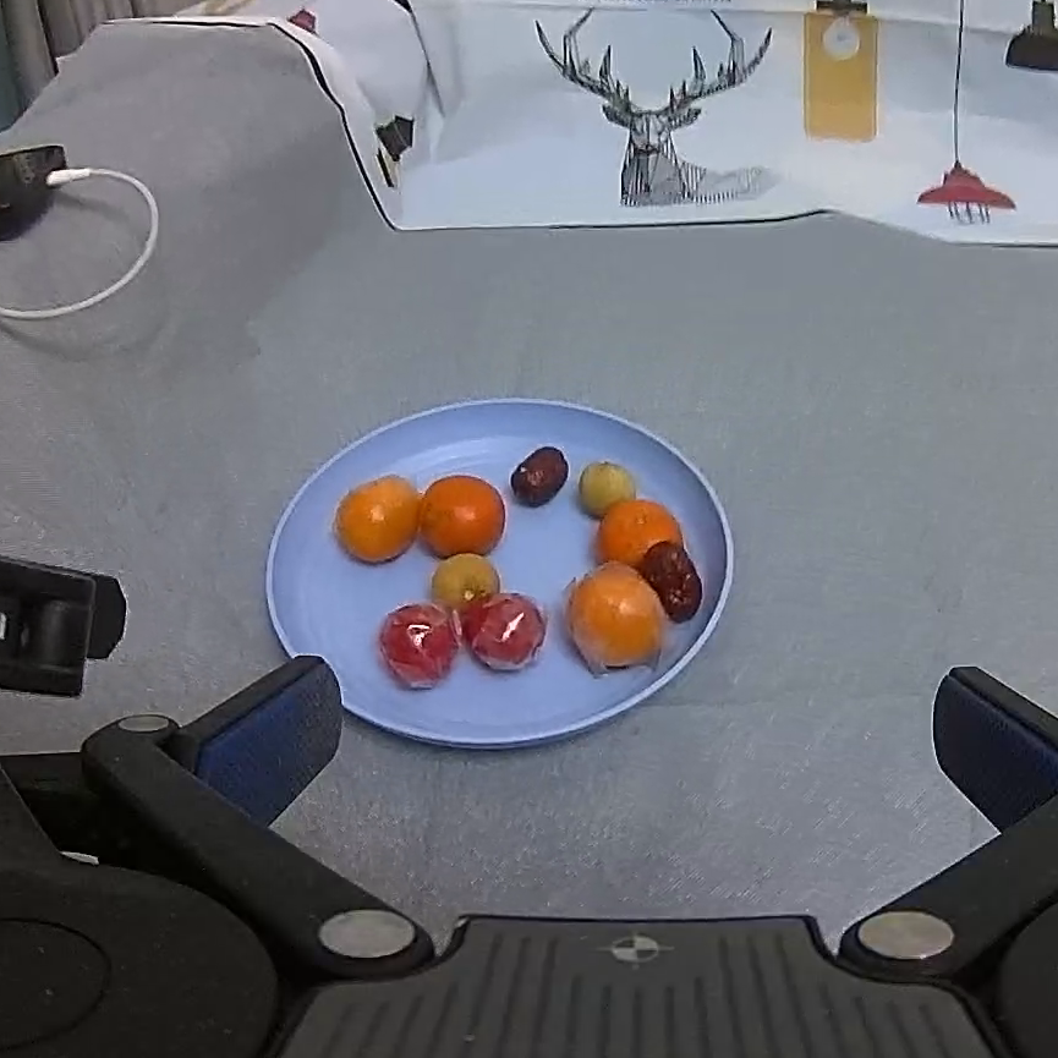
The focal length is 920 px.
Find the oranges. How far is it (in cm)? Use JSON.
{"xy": [461, 513], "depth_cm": 38.8}
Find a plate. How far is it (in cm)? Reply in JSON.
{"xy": [514, 718], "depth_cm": 34.2}
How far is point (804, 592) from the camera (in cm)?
39.5
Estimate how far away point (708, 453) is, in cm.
46.7
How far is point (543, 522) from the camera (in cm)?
42.1
